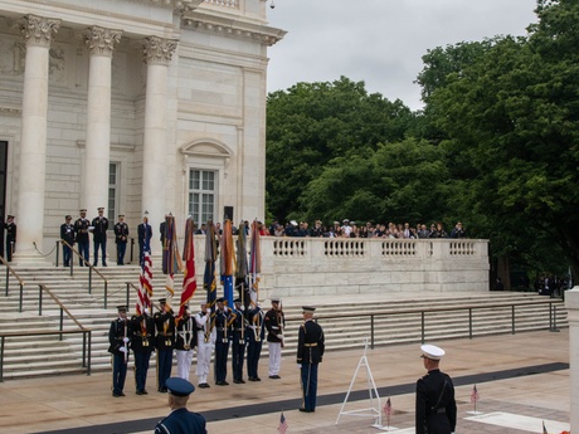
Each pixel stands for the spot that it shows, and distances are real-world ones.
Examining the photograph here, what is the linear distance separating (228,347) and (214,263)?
11.7 feet

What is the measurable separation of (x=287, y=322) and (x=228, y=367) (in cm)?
437

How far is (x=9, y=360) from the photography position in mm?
20610

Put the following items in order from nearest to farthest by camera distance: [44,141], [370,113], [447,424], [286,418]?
1. [447,424]
2. [286,418]
3. [44,141]
4. [370,113]

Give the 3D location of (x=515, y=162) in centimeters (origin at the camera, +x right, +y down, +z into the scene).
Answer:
(948, -226, 3541)

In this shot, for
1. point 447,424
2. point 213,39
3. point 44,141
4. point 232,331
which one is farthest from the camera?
point 213,39

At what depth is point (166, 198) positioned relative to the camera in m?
35.7

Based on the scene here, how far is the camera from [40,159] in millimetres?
31927

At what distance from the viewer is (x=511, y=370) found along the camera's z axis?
68.6ft

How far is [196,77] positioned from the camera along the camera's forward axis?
38.2m

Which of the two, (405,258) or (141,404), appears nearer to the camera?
(141,404)

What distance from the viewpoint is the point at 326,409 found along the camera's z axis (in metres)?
16.0

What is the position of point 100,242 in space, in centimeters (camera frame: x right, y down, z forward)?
(-671, 86, 3116)

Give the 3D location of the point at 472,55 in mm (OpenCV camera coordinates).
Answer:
(14621, -12846, 67000)

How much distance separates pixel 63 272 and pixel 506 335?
1521 centimetres

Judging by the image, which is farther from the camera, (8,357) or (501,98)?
(501,98)

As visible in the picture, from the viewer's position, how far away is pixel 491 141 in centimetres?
3688

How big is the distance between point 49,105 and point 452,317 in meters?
18.1

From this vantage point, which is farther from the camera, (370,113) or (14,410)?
(370,113)

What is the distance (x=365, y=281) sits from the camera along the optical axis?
35.7 meters

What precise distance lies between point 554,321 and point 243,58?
1808 cm

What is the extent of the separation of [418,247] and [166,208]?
11043 mm

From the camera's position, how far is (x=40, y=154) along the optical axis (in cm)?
3194
